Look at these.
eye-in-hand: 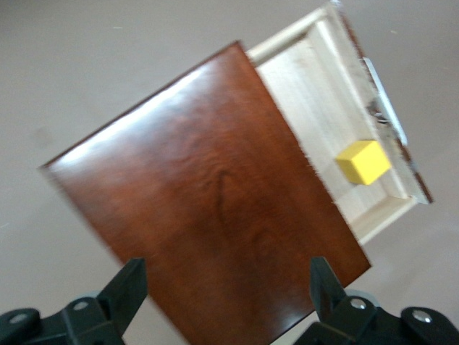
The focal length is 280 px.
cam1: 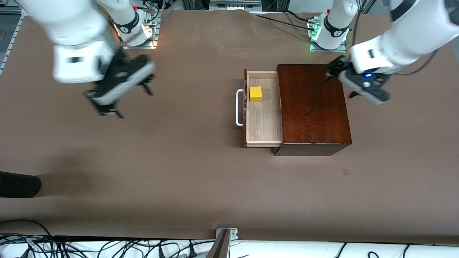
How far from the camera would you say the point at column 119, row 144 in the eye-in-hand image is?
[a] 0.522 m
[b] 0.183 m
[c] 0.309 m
c
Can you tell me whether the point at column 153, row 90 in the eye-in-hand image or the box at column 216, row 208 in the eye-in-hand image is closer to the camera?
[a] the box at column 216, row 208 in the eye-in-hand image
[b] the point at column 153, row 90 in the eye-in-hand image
a
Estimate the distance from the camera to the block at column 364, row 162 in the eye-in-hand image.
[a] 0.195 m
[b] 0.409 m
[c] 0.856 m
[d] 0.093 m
b
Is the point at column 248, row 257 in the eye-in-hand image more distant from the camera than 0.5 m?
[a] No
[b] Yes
a
